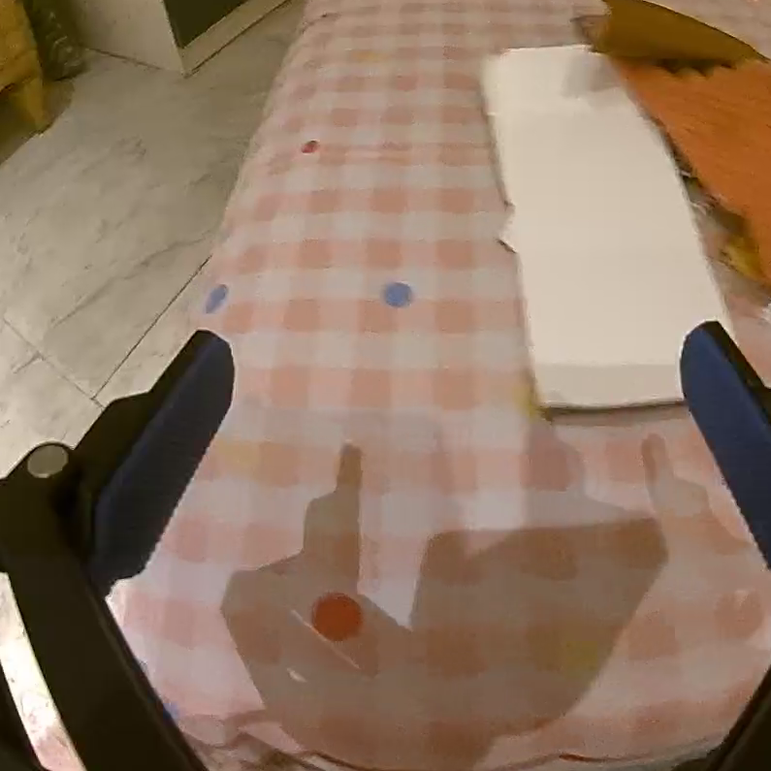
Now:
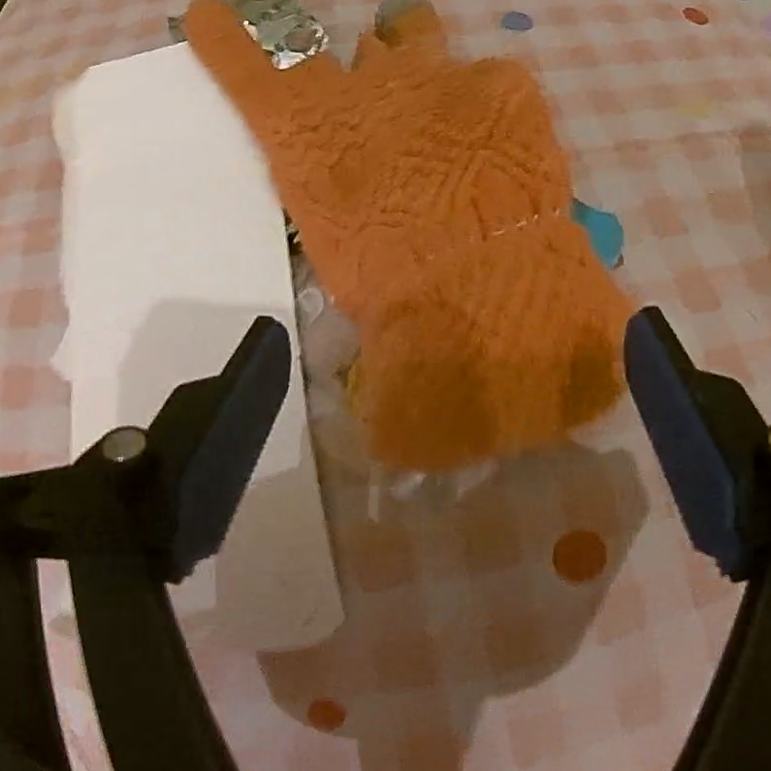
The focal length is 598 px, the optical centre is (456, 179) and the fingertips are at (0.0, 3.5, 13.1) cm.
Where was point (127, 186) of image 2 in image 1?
[545, 126]
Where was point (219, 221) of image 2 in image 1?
[628, 157]
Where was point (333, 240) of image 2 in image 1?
[719, 166]
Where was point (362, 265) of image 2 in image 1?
[746, 179]
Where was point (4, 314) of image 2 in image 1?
[430, 203]
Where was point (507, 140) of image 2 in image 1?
out of view
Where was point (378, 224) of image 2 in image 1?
[750, 156]
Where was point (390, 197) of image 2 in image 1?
[756, 141]
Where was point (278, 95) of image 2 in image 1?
[663, 78]
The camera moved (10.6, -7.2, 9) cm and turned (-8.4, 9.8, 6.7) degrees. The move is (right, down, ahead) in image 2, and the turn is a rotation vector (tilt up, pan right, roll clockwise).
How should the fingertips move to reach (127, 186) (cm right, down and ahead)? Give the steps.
In image 1: (545, 126)
Lens distortion: too large to triangulate
Estimated depth: about 19.0 cm
Right of the camera: about -11.7 cm
Down from the camera: about 0.3 cm
From the fingertips = (right, down, depth) - fingertips = (-11.7, 0.3, 19.0) - (0.0, 3.5, 13.1) = (-11.7, -3.2, 5.9) cm
Between the fingers? no
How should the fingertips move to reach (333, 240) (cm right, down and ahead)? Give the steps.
In image 1: (719, 166)
Lens distortion: too large to triangulate
Estimated depth: about 16.9 cm
Right of the camera = (x - centre x) * depth / focal length = (333 - 456) * 16.9 / 598 = -3.5 cm
Down from the camera = (y - centre y) * depth / focal length = (240 - 179) * 16.9 / 598 = 1.7 cm
From the fingertips = (right, down, depth) - fingertips = (-3.5, 1.7, 16.9) - (0.0, 3.5, 13.1) = (-3.5, -1.8, 3.8) cm
Between the fingers? no
